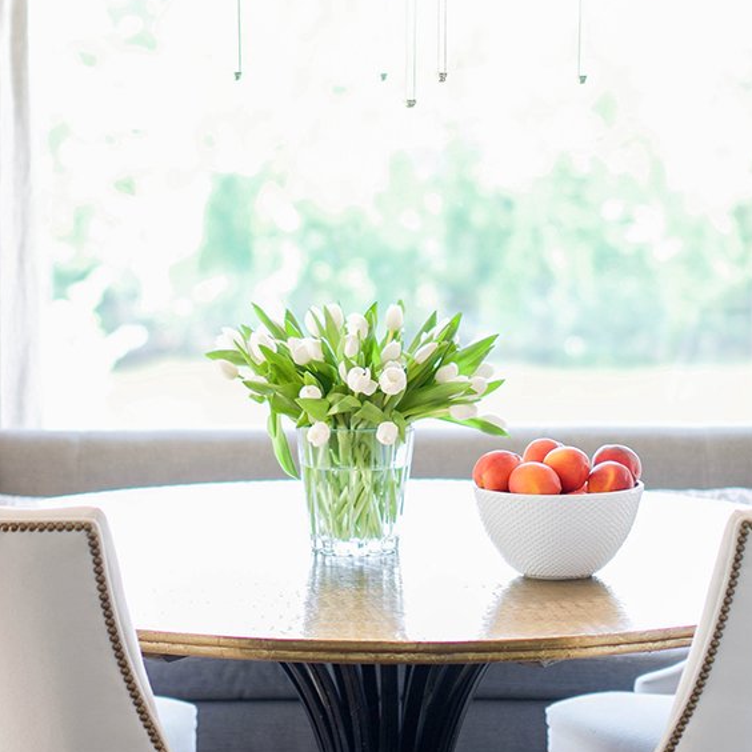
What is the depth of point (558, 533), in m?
2.82
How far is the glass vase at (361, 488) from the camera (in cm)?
291.8
